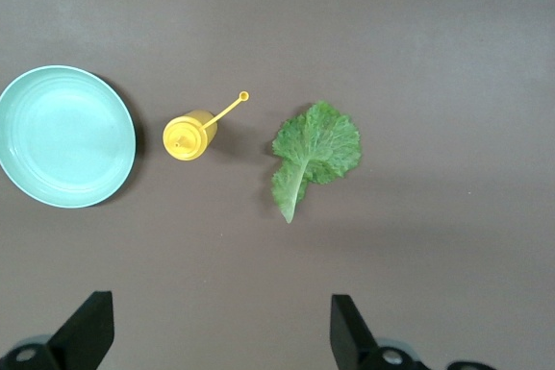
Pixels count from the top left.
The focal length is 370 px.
<question>the mint green plate, width
(in meters) Number only.</question>
<answer>0.200</answer>
<question>How far back from the lens is the green lettuce leaf in meters? Number only.</question>
<answer>0.521</answer>
